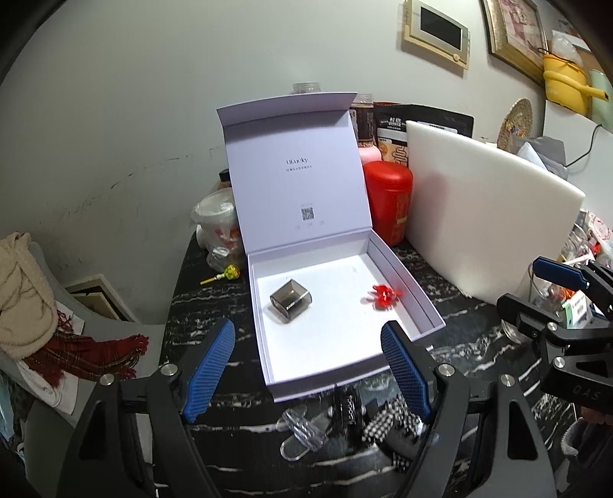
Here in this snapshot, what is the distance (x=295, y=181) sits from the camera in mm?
370

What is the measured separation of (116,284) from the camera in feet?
2.13

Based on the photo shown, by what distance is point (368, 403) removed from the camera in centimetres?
22.9

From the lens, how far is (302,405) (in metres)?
0.24

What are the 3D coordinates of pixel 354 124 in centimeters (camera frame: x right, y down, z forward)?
(9.8, -26.9, 40.7)

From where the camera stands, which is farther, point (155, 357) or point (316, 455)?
point (155, 357)

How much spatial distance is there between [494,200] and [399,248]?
0.23 m

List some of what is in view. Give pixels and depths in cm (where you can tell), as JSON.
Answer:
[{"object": "clear clip", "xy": [302, 433]}, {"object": "open lilac box", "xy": [425, 306], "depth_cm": 28.4}, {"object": "bagged cup", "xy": [216, 222], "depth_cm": 36.6}, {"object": "red canister", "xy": [389, 199], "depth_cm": 38.2}, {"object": "red ornament", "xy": [384, 297], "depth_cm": 33.6}, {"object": "small dark cube", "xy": [290, 300], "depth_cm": 32.8}]

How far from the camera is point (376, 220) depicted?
416mm

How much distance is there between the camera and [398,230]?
0.43m

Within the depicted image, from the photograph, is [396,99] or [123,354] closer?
[396,99]

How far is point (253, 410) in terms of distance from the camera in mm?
240

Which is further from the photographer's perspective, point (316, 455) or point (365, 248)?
point (365, 248)

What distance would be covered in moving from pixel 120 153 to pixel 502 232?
810mm

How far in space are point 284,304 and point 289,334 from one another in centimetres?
4.4

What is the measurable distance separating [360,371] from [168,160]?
59.0 centimetres

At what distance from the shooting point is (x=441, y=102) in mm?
471

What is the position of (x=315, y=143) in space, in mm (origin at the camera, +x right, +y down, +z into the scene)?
(18, -196, 364)
